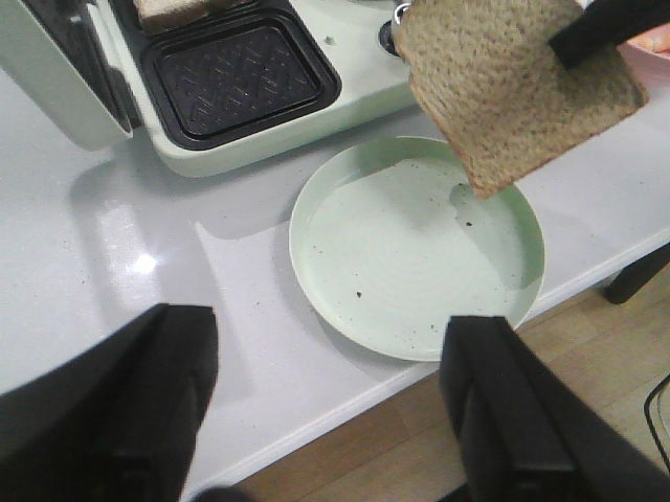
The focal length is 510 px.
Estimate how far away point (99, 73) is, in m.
0.33
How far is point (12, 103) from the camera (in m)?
0.46
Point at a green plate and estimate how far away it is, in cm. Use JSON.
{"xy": [399, 251], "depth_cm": 38.3}
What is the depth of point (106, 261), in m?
0.38
